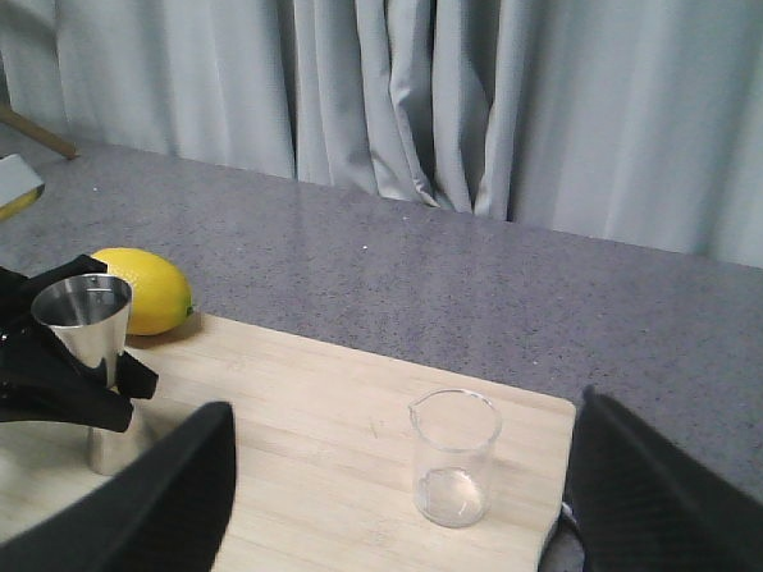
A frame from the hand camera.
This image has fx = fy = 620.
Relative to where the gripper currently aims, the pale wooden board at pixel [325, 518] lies five centimetres to the left and eighteen centimetres down.
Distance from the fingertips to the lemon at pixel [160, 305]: thirty-nine centimetres.
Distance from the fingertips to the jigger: thirty centimetres.
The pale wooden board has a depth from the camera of thirty-five centimetres.
